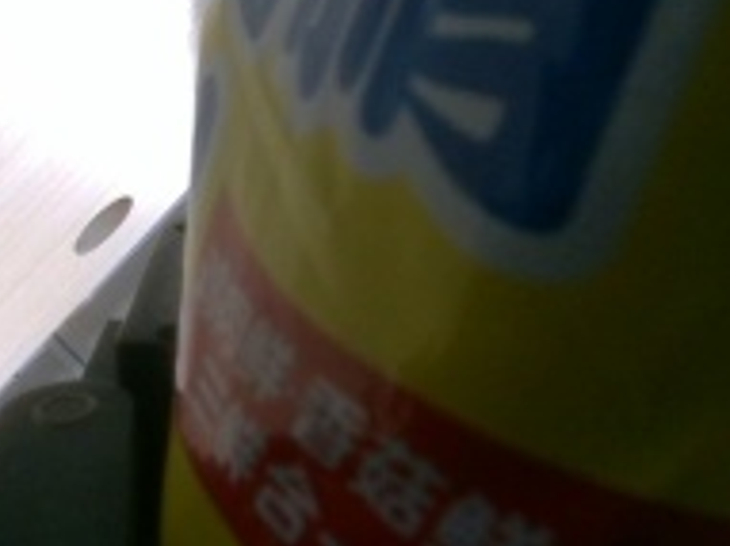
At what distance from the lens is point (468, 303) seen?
56 mm

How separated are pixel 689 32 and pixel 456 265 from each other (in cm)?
2.0

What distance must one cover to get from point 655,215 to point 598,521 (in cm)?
2.1

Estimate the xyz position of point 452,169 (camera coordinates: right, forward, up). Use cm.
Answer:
(0.6, 5.5, 0.7)

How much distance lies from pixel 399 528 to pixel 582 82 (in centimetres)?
3.3

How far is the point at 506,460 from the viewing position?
58 mm

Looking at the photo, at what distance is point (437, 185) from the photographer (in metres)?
0.056

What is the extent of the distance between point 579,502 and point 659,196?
21 millimetres

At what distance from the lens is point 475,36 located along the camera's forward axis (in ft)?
0.175

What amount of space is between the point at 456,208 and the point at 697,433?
0.068 ft

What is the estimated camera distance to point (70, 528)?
0.229ft

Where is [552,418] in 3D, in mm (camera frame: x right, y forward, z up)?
(12, 57, -9)

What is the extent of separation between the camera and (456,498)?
0.059 m

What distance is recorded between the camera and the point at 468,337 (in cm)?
5.7

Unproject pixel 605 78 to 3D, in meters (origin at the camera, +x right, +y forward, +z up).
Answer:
(0.014, 0.051, 0.012)

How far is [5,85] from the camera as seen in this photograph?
31.9 cm

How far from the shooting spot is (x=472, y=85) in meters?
0.054
